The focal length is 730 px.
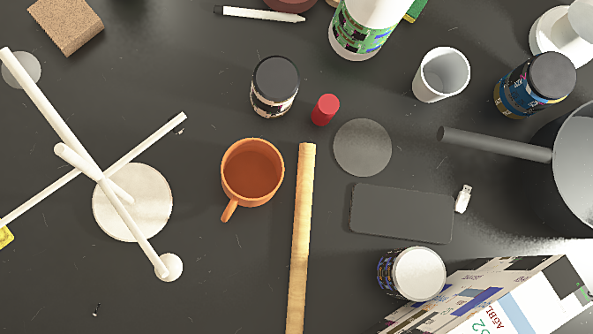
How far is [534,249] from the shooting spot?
1.132 metres

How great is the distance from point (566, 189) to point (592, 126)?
110 millimetres

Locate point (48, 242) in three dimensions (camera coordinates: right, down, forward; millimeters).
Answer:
(-364, 111, 1061)

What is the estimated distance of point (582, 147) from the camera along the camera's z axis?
115.8 cm

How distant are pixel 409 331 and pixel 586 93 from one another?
521 mm

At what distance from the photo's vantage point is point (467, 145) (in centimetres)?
100.5

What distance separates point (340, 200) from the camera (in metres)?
1.113

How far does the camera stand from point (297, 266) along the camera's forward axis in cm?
106.7

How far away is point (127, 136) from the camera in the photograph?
109.4 centimetres

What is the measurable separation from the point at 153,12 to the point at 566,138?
672mm

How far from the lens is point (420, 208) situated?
1114 mm

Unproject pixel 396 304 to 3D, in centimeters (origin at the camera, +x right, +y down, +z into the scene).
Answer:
(14.8, 20.4, 109.9)

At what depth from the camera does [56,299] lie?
1051mm
